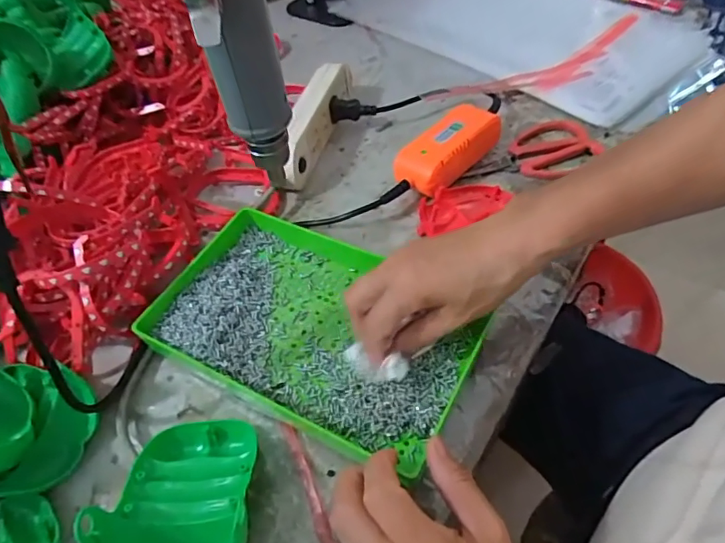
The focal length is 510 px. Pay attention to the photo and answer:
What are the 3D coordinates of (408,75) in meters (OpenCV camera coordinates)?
(0.061, -0.256, 0.662)

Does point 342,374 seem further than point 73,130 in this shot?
No

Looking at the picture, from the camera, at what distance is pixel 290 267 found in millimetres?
444

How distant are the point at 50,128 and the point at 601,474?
62.1 centimetres

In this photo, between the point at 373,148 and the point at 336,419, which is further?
the point at 373,148

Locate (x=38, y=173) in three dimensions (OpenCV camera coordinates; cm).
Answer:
(-30.3, -9.2, 47.2)

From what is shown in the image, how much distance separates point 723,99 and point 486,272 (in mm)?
188

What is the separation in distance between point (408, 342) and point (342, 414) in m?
0.069

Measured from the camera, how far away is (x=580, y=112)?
554 mm

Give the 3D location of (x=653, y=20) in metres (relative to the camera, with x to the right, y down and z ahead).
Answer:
(0.377, -0.325, 0.654)

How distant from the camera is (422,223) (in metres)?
0.459

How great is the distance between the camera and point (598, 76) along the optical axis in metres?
0.587

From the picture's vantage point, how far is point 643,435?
1.488 feet

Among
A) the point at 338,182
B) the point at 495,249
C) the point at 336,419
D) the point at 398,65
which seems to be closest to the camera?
the point at 495,249

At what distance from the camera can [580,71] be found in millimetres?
591

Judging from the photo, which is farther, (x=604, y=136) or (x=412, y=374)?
(x=604, y=136)

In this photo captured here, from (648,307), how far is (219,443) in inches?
30.40

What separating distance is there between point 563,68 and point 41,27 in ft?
2.028

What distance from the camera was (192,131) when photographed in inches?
22.80

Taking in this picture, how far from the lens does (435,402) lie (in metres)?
0.351

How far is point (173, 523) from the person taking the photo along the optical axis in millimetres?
305

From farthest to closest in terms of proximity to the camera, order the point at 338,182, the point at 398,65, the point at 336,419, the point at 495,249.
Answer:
the point at 398,65, the point at 338,182, the point at 336,419, the point at 495,249

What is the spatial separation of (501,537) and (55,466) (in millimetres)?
296
